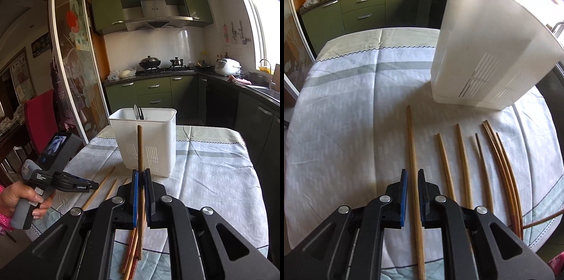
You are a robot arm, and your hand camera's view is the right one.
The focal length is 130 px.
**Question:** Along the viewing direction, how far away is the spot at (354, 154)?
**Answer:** Roughly 13.6 cm.

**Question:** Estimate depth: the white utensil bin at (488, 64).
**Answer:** Roughly 10.5 cm.

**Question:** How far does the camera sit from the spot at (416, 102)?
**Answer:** Roughly 17.2 cm.

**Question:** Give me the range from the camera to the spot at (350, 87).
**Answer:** Roughly 16.3 cm.

